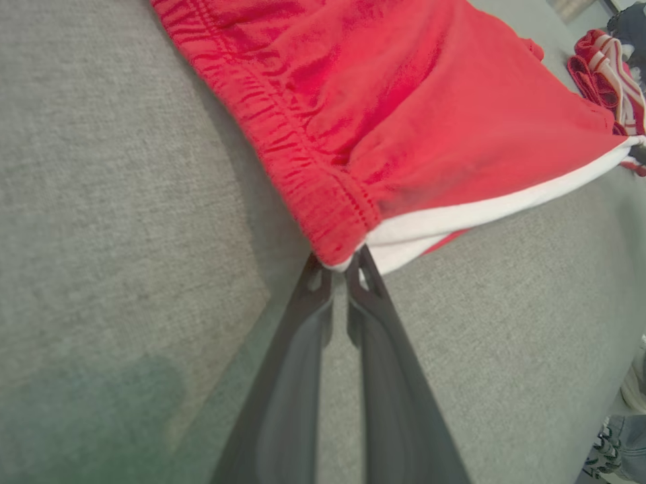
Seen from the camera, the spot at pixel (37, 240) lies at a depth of 4 inches.
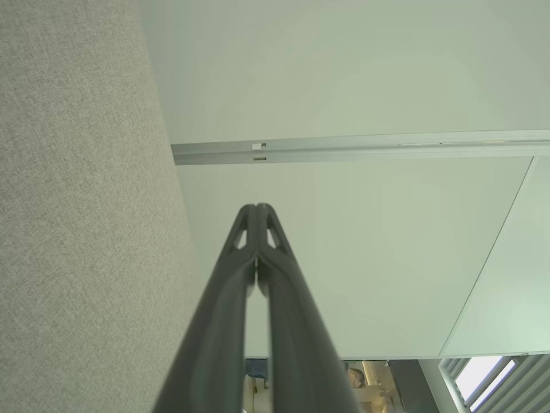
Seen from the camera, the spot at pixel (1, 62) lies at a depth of 5 inches.
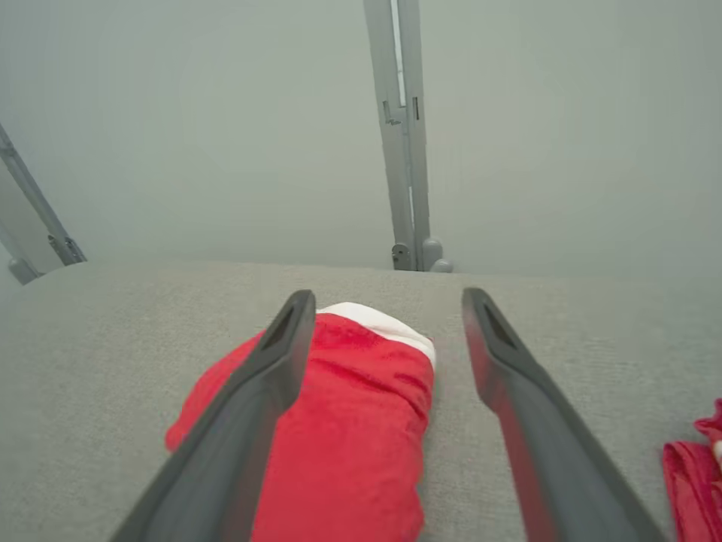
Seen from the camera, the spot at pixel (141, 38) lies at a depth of 26 inches.
